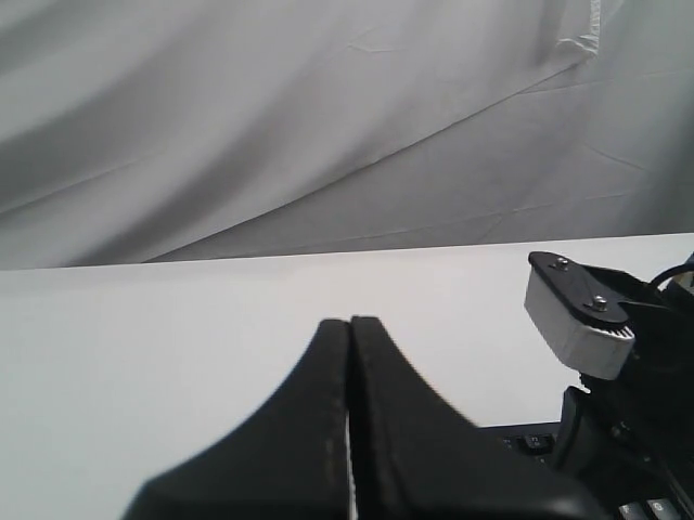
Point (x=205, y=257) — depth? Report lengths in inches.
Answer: about 30.7 in
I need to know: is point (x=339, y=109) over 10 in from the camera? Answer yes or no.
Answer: yes
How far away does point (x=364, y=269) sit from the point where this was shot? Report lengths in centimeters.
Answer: about 45.8 cm
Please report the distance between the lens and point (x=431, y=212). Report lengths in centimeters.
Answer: about 75.4 cm
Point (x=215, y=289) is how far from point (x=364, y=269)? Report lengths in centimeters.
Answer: about 12.7 cm
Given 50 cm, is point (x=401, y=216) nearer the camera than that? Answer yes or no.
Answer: no
